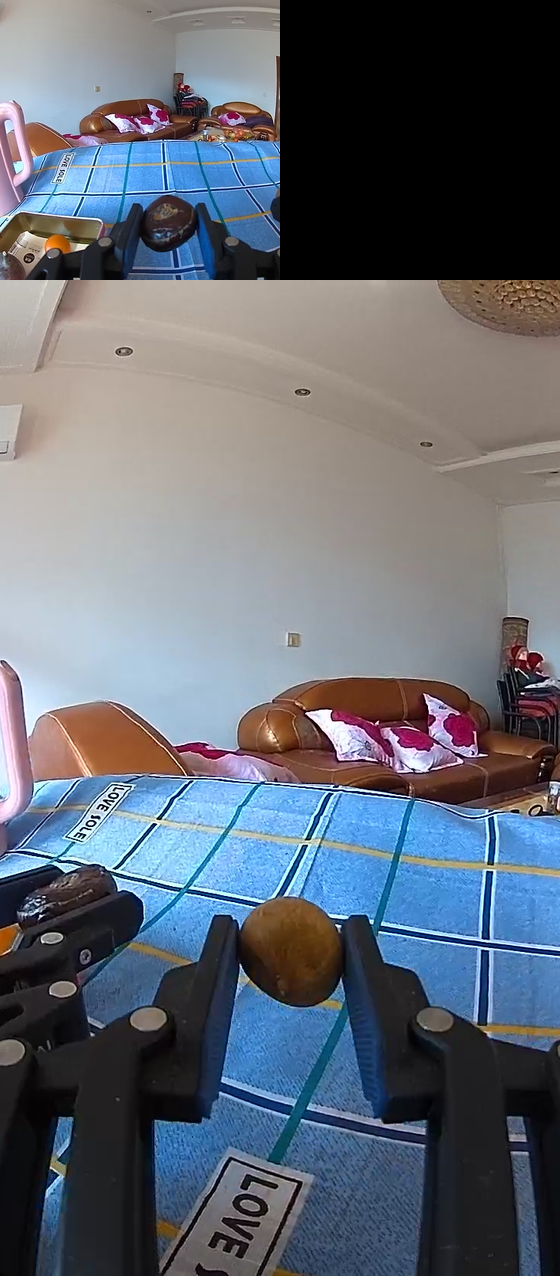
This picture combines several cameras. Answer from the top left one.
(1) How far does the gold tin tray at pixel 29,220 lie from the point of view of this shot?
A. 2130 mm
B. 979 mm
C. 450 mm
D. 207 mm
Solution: D
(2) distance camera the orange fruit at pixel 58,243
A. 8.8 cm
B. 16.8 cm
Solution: B
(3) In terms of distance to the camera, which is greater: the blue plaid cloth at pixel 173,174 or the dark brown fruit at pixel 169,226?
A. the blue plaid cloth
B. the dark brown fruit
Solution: A
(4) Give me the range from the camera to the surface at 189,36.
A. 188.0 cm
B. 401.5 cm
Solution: B
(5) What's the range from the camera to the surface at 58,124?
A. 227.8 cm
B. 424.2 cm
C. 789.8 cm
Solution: A
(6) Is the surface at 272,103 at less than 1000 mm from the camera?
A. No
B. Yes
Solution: A
